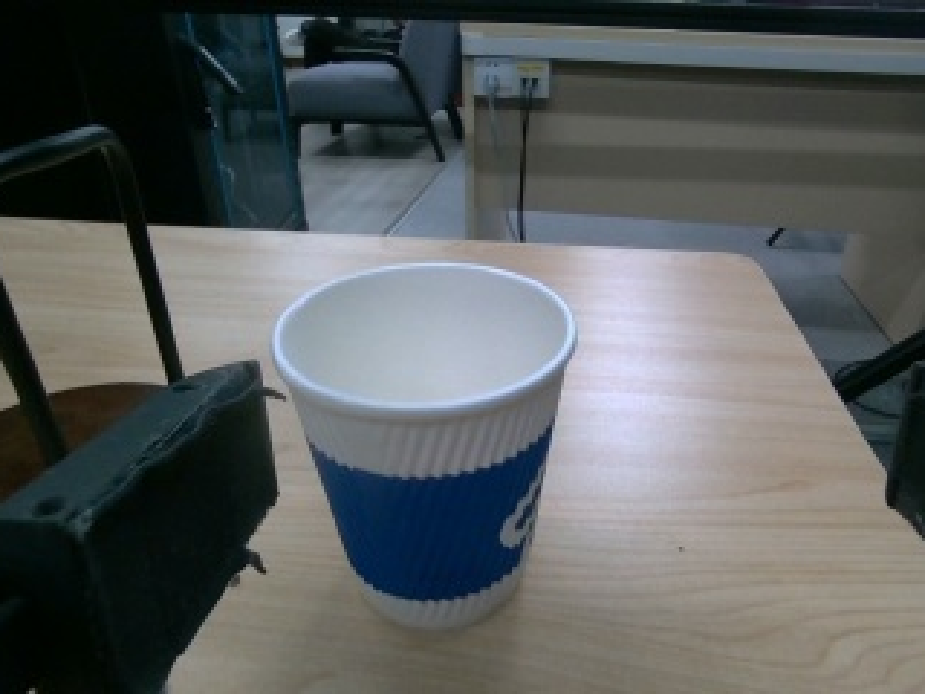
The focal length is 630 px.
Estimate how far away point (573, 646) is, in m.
0.187
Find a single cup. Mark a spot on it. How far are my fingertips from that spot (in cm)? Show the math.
Where the fingertips would meet: pixel (576, 383), depth ~ 11.2 cm
Single cup: pixel (426, 435), depth ~ 14.0 cm
Forward = object depth - fingertip depth = 14.0 - 11.2 = 2.8 cm
Right of the fingertips ~ -3.1 cm
Down from the fingertips ~ 1.3 cm
Straight-line distance = sqrt(forward**2 + right**2 + down**2) = sqrt(2.8**2 + (-3.1)**2 + 1.3**2) = 4.4 cm
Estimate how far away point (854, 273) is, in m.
1.979
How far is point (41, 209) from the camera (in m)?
1.256
